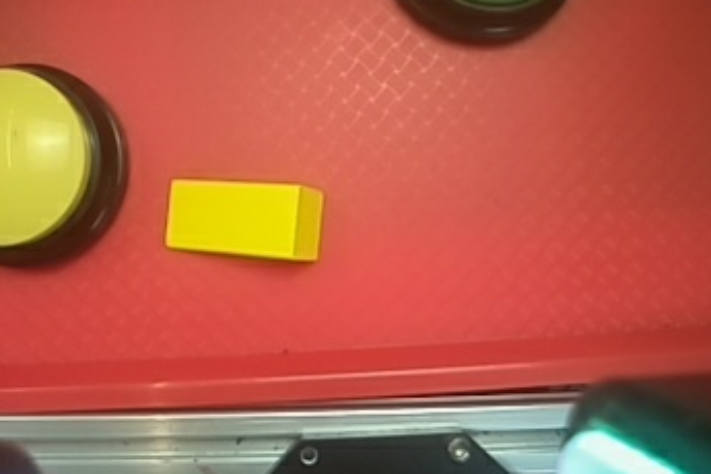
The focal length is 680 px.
How far from the camera would you say the yellow button is?
0.264 meters
I need the width of the wedge.
0.030 meters
Compute the real length of the wedge.
0.065 meters
The wedge is how far from the camera?
0.278 meters
